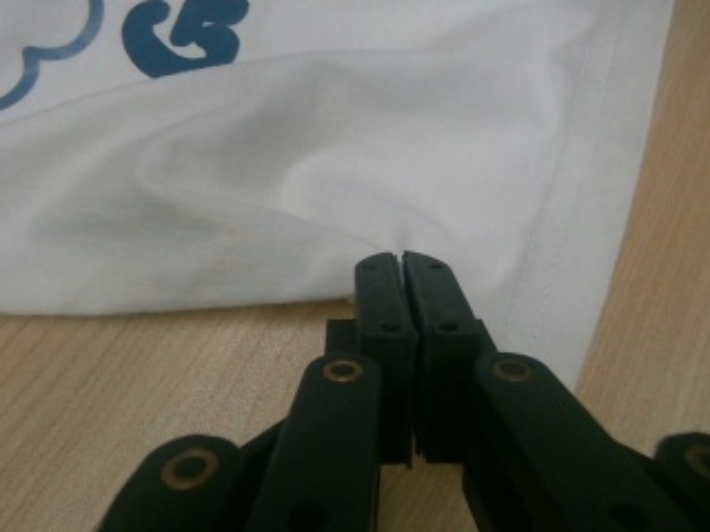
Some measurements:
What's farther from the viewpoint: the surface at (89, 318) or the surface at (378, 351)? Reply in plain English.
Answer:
Comparing how far the surface at (89, 318) and the surface at (378, 351) are from the camera, the farther is the surface at (89, 318).
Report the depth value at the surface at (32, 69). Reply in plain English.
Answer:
The scene depth at the surface at (32, 69) is 12.5 cm.
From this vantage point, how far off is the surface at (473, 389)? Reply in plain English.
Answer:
The image puts the surface at (473, 389) at a depth of 7.1 cm.
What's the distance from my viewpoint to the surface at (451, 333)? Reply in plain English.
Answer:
Along the camera's viewing axis, the surface at (451, 333) is 7.4 cm out.
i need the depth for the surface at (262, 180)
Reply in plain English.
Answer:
The surface at (262, 180) sits 11.1 cm from the camera.
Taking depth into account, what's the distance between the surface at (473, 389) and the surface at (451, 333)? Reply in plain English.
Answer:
The estimated distance from the surface at (451, 333) to the surface at (473, 389) is 0.9 cm.
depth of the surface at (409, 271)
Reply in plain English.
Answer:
Measured from the camera, the surface at (409, 271) is 9.1 cm away.
